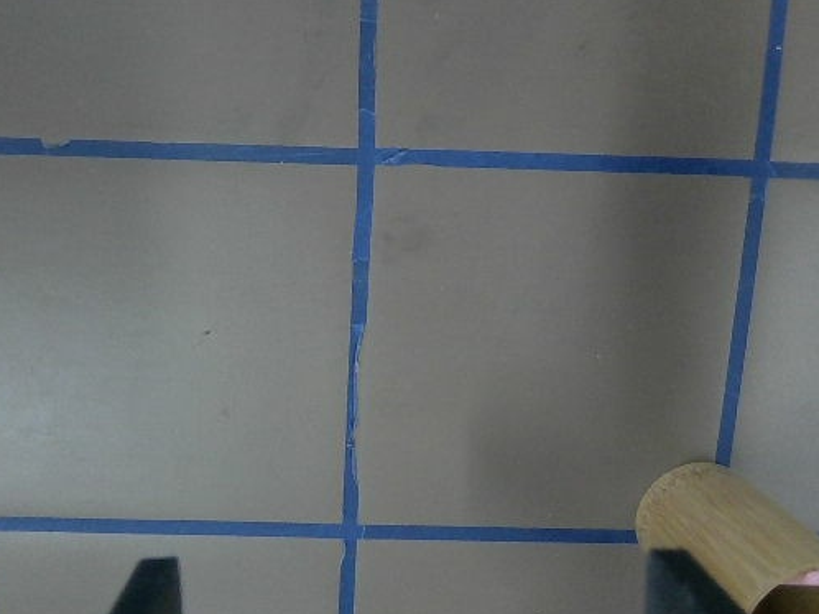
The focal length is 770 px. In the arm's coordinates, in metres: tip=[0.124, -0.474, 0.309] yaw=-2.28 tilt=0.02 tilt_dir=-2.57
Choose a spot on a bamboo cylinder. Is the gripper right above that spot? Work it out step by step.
Bamboo cylinder: at (701, 511)
Spot straight below the gripper: (363, 327)
Error right in the image ≈ 0.193 m
Error up in the image ≈ -0.105 m
Image right, in the arm's axes = (cos(yaw), sin(yaw)) = (cos(-2.28), sin(-2.28)) = (-0.651, -0.759)
Image up, in the arm's axes = (-sin(yaw), cos(yaw)) = (0.759, -0.651)
Move = error right * image right + error up * image up = 0.193 * (-0.651, -0.759) + (-0.105) * (0.759, -0.651) = (-0.205, -0.078) m
Goal = tip + move = (0.124, -0.474) + (-0.205, -0.078) = (-0.081, -0.552) m
Length of the move = sqrt((-0.205)^2 + (-0.078)^2) = 0.219 m
Lined up (within 0.02 m)? 0.219 >= 0.02, so no
